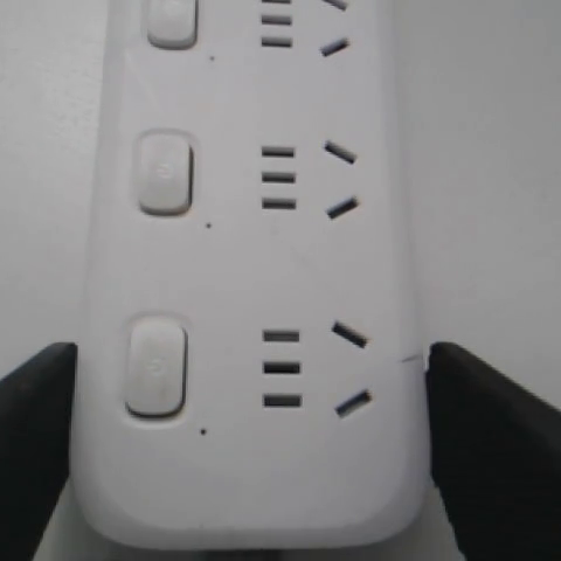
Prompt: how should the end effector move to reach the power strip at (253, 293), relative to itself
Give it in cm. Answer in JSON. Positive means right and down and forward.
Response: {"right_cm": -0.1, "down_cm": -2.3, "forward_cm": 0.7}

